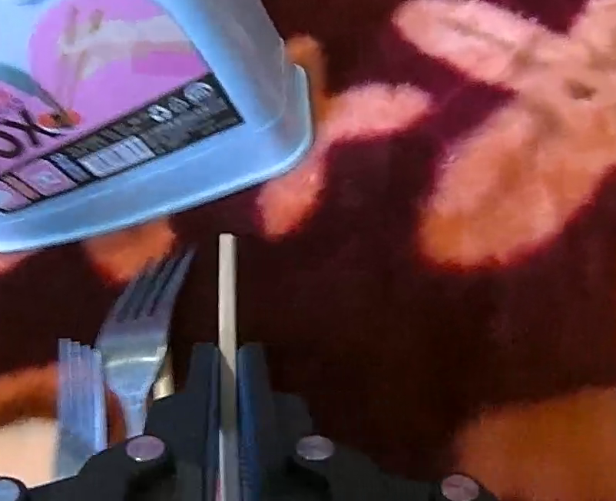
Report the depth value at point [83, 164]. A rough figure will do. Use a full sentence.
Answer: Measured from the camera, point [83, 164] is 0.16 meters away.
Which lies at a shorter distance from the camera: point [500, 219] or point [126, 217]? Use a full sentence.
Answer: Between point [126, 217] and point [500, 219], the nearer to the camera turns out to be point [500, 219].
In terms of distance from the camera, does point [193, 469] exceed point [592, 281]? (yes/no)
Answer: No.
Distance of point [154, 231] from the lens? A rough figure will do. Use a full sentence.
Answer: Measured from the camera, point [154, 231] is 0.18 meters away.
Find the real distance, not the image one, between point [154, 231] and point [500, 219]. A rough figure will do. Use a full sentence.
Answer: The straight-line distance between point [154, 231] and point [500, 219] is 0.13 meters.
